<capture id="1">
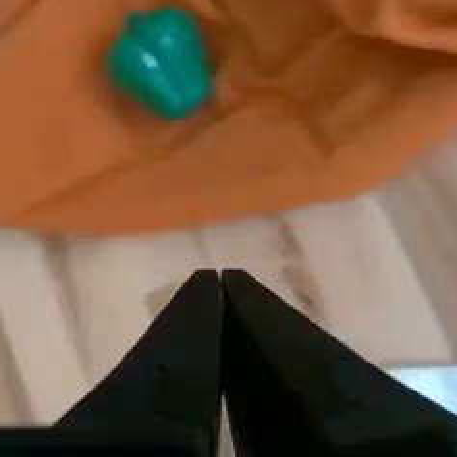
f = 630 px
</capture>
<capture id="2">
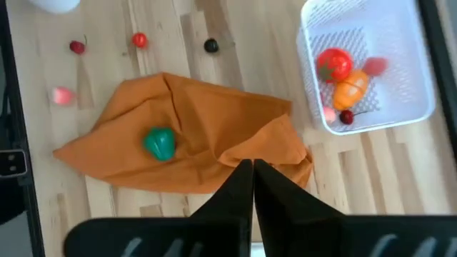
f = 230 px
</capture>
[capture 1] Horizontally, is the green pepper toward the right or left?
left
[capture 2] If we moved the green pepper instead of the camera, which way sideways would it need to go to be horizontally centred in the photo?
right
